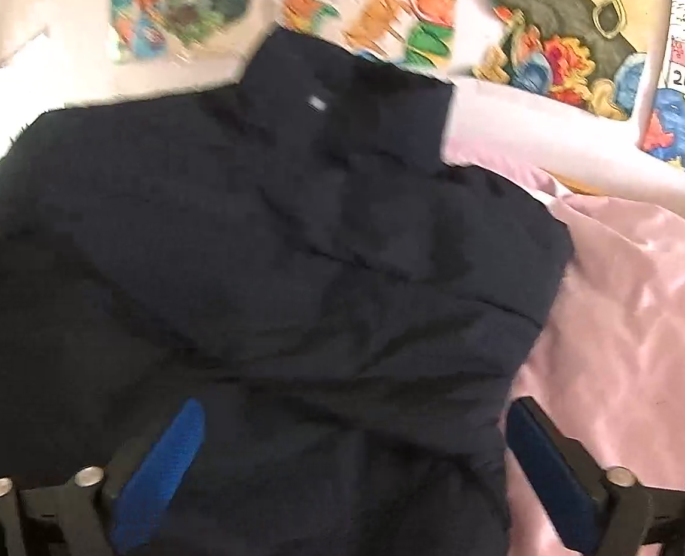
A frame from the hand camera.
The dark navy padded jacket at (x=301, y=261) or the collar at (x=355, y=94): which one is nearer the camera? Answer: the dark navy padded jacket
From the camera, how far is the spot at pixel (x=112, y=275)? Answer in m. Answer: 0.243 m
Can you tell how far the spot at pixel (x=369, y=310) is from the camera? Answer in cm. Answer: 21.6 cm
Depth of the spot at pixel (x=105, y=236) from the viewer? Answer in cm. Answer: 26.5 cm
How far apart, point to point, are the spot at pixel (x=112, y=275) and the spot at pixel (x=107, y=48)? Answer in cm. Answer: 81.7 cm
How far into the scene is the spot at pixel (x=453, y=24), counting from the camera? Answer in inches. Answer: 14.9 in
